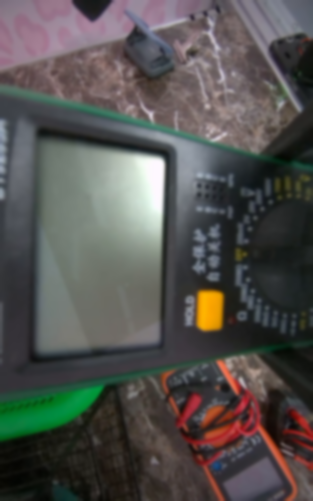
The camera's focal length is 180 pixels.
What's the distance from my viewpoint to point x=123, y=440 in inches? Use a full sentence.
The distance from the camera to point x=123, y=440 is 9.5 inches.
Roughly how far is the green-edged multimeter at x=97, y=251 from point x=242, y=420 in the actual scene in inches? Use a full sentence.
The 3D distance between the green-edged multimeter at x=97, y=251 and point x=242, y=420 comes to 10.7 inches.
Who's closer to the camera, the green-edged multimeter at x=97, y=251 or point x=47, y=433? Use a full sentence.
The green-edged multimeter at x=97, y=251 and point x=47, y=433 differ in depth, and the closer of them is the green-edged multimeter at x=97, y=251.
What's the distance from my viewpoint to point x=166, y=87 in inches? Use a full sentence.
From the lens, point x=166, y=87 is about 13.7 inches away.
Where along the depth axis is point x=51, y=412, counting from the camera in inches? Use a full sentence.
Relative to the camera, point x=51, y=412 sits at a depth of 6.5 inches.
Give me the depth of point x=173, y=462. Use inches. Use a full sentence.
The distance between the camera and point x=173, y=462 comes out to 9.3 inches.
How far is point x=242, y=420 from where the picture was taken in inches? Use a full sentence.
The depth at point x=242, y=420 is 8.0 inches.
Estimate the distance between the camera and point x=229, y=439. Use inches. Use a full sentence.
From where the picture was taken, point x=229, y=439 is about 7.7 inches away.
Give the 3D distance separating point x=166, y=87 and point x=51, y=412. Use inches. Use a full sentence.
Point x=51, y=412 lies at a distance from point x=166, y=87 of about 20.9 inches.
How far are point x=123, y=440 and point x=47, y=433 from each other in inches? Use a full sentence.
In the real scene, point x=123, y=440 and point x=47, y=433 are separated by 4.0 inches, point to point.
